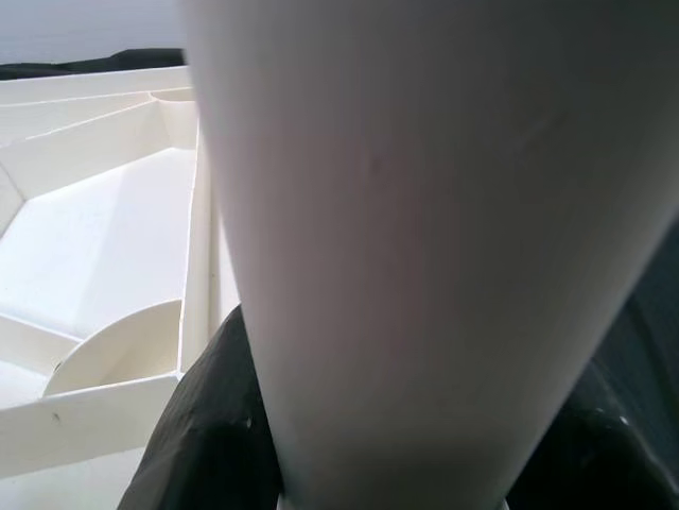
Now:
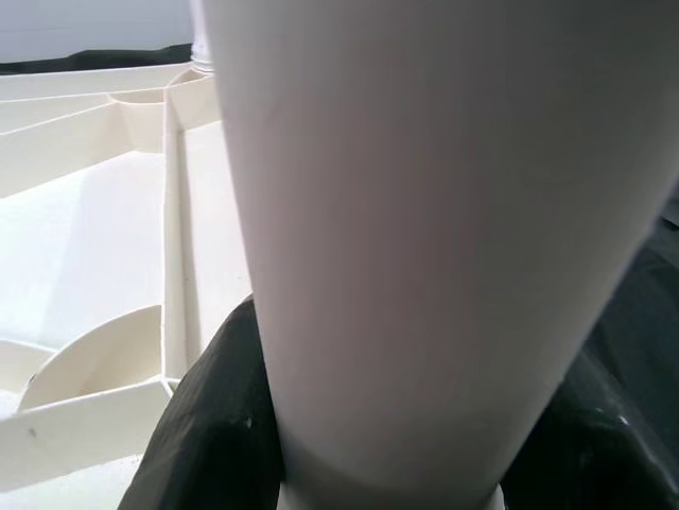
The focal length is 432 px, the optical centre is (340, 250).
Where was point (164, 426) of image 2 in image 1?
on the gripper
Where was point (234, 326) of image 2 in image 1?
on the gripper
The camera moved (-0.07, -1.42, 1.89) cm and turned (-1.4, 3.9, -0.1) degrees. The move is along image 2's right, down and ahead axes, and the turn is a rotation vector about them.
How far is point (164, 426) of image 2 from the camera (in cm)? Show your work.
Same point in image 1: it moves with the camera, so can't triangulate
Estimated depth ≈ 5.7 cm
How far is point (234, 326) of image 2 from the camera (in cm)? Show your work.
Same point in image 1: it moves with the camera, so can't triangulate
Estimated depth ≈ 6.7 cm
